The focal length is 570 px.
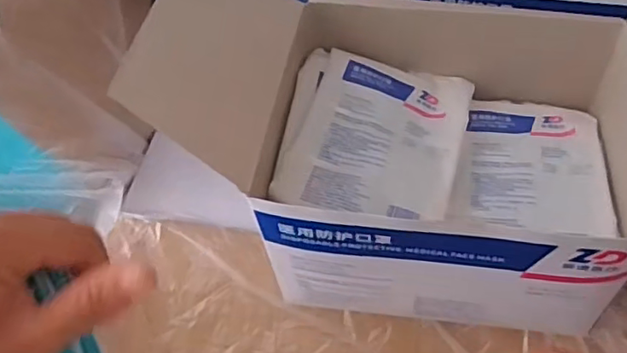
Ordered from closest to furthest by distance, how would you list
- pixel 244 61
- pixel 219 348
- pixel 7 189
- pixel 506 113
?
pixel 244 61 < pixel 7 189 < pixel 506 113 < pixel 219 348

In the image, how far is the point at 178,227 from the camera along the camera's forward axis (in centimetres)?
56.3

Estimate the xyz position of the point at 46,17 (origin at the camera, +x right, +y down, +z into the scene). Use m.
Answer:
(-0.217, -0.133, 0.489)

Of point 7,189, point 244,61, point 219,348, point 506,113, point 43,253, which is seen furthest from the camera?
point 219,348

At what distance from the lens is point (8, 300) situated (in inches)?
9.17

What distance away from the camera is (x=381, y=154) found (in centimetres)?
44.4

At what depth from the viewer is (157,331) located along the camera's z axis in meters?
0.575

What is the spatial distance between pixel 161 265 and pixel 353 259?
0.236 m

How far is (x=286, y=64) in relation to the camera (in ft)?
1.380

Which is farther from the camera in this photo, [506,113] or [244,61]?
[506,113]

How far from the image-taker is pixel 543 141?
0.460 m

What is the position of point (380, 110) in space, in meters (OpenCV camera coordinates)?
(0.057, -0.056, 0.465)

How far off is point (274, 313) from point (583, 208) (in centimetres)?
29.2

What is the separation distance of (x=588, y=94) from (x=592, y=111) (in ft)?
0.068

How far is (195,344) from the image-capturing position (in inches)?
22.31

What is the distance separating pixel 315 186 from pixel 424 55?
185 mm

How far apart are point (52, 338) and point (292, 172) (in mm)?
222

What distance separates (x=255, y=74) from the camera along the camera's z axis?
40.4cm

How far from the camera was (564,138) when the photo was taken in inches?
18.09

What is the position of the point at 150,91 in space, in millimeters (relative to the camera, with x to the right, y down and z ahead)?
(-99, -54, 362)

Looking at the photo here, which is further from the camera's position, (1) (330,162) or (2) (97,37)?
(2) (97,37)

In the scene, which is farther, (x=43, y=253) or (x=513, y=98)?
(x=513, y=98)

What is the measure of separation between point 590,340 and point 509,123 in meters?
0.201
